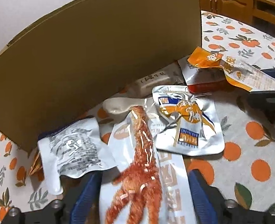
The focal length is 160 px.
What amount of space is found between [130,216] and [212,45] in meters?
0.27

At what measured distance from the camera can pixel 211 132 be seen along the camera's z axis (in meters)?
0.13

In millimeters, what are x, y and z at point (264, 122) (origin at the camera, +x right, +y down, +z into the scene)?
(128, 7, 126)

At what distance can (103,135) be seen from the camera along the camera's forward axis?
16.6 cm

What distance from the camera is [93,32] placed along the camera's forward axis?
14.0cm

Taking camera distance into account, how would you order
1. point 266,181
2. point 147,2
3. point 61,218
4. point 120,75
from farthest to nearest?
point 120,75
point 147,2
point 266,181
point 61,218

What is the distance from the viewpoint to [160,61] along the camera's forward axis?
0.21 metres

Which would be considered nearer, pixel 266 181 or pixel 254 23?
pixel 266 181

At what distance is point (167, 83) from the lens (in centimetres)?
18.1

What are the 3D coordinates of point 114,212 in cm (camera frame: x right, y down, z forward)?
(-1.7, 6.8, 9.5)

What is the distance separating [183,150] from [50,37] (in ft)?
0.51

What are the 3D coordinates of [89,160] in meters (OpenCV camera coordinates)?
(-0.037, 0.036, 0.116)

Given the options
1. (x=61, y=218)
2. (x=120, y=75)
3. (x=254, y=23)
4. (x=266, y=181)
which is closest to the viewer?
(x=61, y=218)

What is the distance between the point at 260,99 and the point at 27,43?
21.9cm

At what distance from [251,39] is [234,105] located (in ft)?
0.65

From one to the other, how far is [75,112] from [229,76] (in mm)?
179

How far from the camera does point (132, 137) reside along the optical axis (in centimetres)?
13.6

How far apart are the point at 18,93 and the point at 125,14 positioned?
0.13 meters

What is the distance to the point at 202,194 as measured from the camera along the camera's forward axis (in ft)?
0.27

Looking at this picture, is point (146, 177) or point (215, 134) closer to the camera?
point (146, 177)

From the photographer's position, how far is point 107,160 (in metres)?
0.12

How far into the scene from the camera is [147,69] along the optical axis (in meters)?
0.20

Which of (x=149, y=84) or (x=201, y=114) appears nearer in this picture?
(x=201, y=114)
